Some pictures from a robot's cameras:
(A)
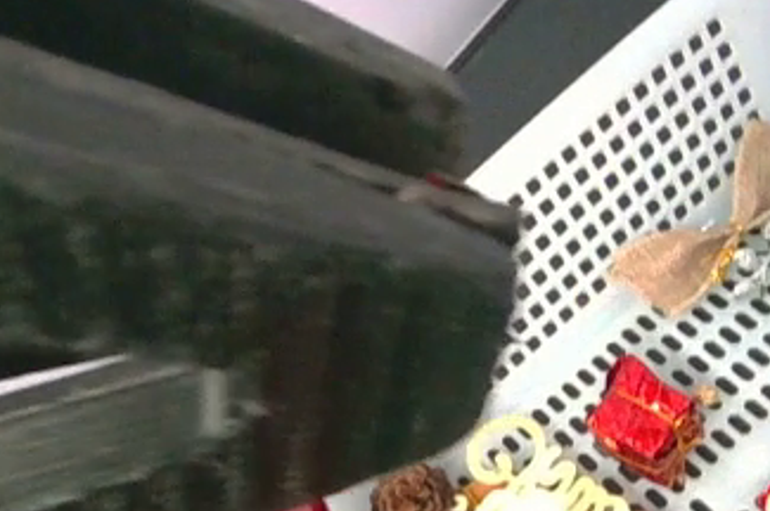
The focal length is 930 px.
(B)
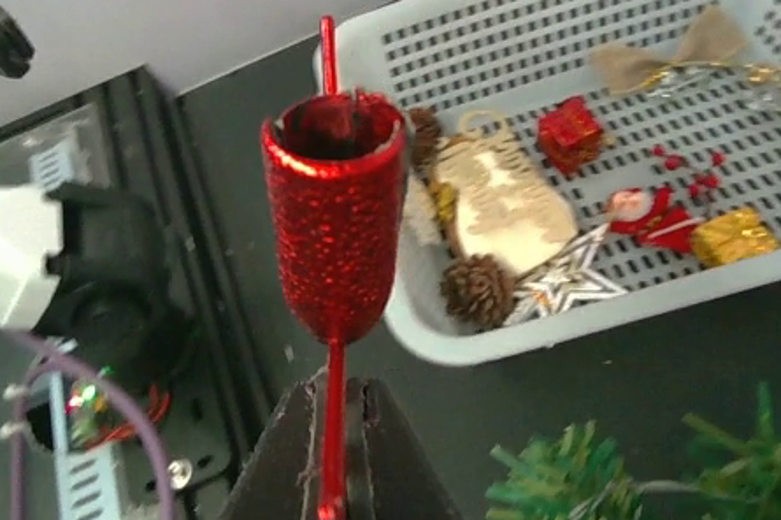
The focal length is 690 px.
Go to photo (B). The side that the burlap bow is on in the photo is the right.
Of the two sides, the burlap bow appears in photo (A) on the right.
